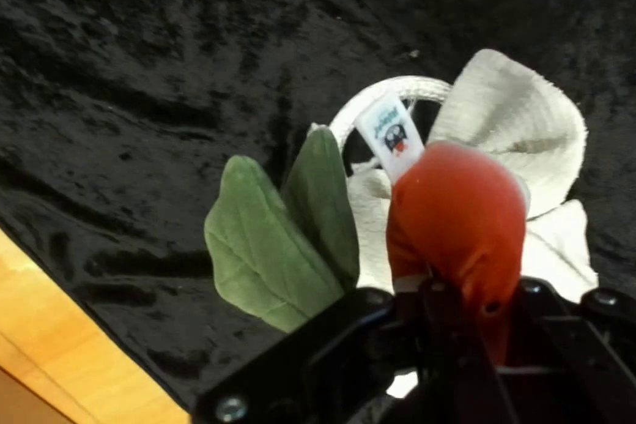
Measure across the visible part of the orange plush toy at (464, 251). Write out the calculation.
True size ≈ 4.4 cm
Endpoints: (387, 240), (520, 260)
Size in pixels = √((520 − 387)² + (260 − 240)²) = 134 px
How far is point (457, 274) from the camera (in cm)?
12.8
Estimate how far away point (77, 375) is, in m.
0.384
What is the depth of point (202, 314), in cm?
35.2
